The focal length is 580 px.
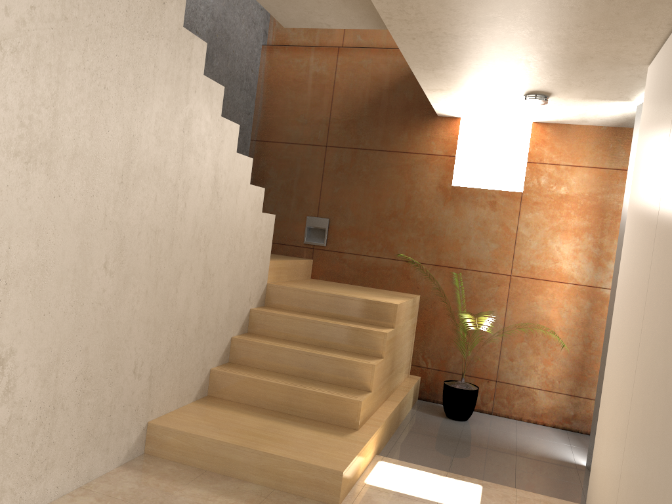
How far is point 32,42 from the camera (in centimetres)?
220

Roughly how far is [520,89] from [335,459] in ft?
8.95

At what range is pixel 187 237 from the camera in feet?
11.1

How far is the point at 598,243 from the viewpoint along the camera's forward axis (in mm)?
4763

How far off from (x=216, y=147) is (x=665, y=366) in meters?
2.64

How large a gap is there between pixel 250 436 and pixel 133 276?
1.09 metres

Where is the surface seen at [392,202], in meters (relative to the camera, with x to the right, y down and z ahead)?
(0.51, -0.45, 5.28)

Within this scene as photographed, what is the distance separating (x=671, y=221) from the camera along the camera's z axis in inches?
88.6

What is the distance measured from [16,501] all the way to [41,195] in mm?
1270

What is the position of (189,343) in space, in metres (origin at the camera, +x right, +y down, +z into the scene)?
(-0.90, 0.56, 3.57)

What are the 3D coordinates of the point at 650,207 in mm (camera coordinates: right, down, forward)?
(1439, -203, 2662)

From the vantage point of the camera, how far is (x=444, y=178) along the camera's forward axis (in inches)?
203

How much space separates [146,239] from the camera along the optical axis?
3023 millimetres

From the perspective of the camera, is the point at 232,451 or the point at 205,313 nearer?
the point at 232,451

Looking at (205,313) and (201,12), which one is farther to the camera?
(201,12)

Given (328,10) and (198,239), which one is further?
(328,10)

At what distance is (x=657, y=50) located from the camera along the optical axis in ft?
9.87

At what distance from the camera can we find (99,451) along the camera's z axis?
2882 millimetres

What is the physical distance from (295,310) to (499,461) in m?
1.80

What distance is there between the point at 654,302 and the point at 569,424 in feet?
9.31

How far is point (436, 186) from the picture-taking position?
5165 millimetres

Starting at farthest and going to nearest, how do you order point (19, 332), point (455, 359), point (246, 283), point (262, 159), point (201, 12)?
1. point (262, 159)
2. point (455, 359)
3. point (201, 12)
4. point (246, 283)
5. point (19, 332)

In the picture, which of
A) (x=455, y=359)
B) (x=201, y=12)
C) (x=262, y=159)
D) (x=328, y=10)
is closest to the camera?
(x=328, y=10)
